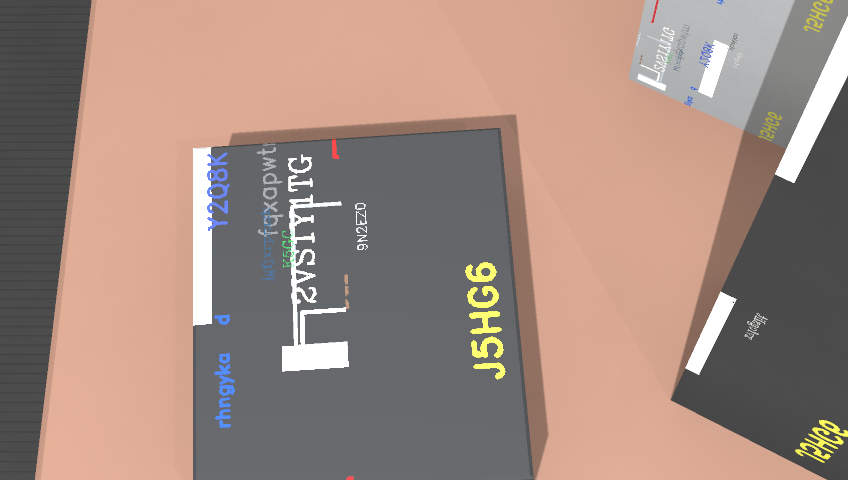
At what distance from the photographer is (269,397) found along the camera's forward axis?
31.1 cm

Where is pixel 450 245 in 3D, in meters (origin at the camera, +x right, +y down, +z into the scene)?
(0.006, 0.001, 0.324)

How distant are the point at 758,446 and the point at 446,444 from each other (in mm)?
79

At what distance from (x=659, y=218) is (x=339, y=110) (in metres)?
0.09

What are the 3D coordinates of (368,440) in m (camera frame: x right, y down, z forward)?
(-0.012, 0.043, 0.306)

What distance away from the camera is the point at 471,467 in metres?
0.30

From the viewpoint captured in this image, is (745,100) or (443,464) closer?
(443,464)

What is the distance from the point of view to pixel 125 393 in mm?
343

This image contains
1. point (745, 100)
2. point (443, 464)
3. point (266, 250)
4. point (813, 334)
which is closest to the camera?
point (813, 334)

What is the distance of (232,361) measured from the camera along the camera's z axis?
12.37 inches

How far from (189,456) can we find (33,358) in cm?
91.9

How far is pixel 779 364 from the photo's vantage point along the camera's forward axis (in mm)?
288

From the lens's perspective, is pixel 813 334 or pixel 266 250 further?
pixel 266 250

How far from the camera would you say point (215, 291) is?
0.32 metres

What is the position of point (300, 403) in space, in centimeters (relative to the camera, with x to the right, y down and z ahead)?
(-2.7, 3.5, 31.0)

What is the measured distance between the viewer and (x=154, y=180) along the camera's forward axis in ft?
1.20

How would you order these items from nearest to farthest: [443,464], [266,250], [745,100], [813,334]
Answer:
[813,334], [443,464], [266,250], [745,100]

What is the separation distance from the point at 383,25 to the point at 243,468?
0.13 m

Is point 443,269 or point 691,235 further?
point 691,235

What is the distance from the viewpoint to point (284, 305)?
319mm

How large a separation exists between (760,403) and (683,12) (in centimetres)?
9.3

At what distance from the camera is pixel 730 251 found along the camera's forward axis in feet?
1.16

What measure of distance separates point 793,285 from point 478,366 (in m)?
0.08
